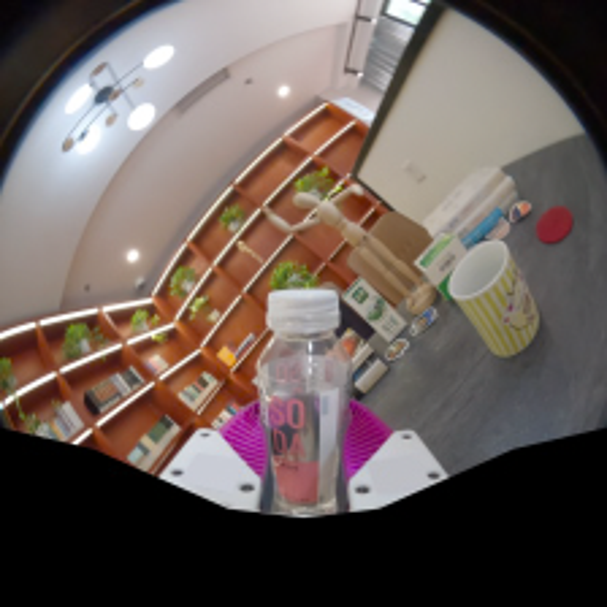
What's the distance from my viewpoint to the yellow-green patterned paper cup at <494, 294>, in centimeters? I'd estimate 14.7 cm.
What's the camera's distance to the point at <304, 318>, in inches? 3.8 in from the camera.
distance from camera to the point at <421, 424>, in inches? Approximately 8.7 in.
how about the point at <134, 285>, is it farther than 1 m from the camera Yep.
